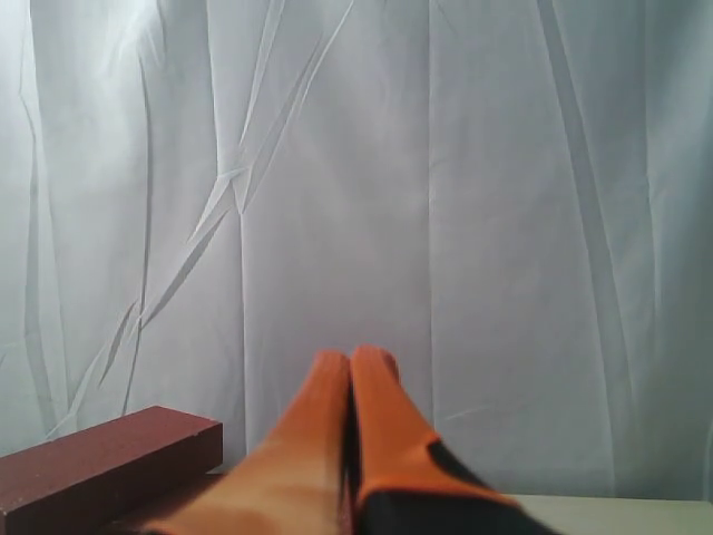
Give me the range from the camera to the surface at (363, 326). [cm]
67.8 cm
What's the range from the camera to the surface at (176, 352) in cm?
70.7 cm
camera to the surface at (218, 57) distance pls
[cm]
67.5 cm
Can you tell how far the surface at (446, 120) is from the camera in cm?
65.0 cm
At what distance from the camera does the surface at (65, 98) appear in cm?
70.1 cm
